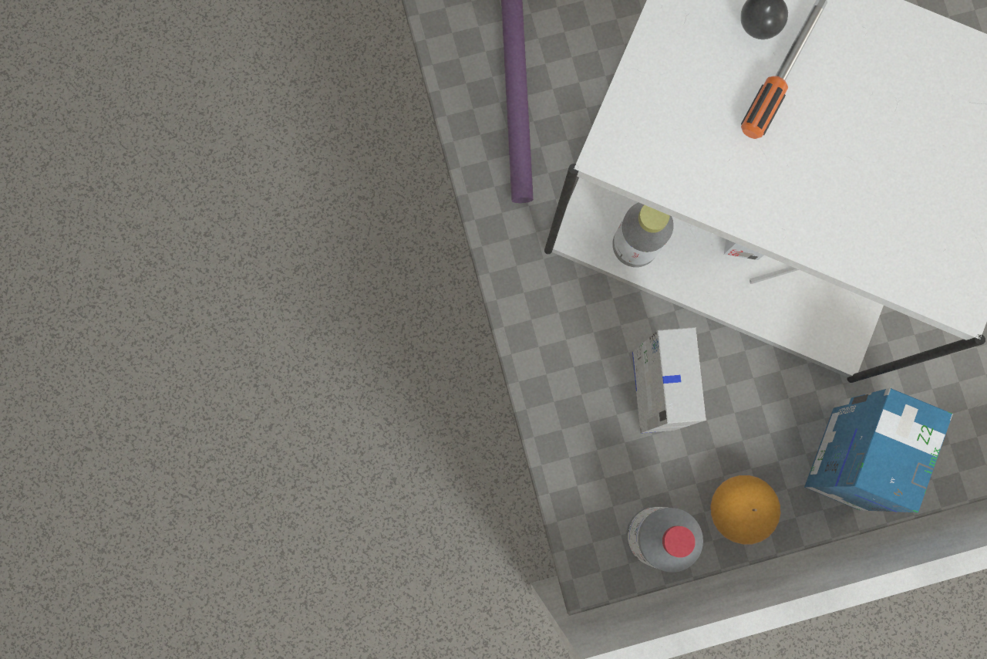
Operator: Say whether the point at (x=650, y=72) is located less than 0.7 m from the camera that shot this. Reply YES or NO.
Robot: NO
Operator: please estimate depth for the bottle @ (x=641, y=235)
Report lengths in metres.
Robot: Depth: 1.14 m.
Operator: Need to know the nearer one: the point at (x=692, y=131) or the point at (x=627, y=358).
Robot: The point at (x=692, y=131) is closest.
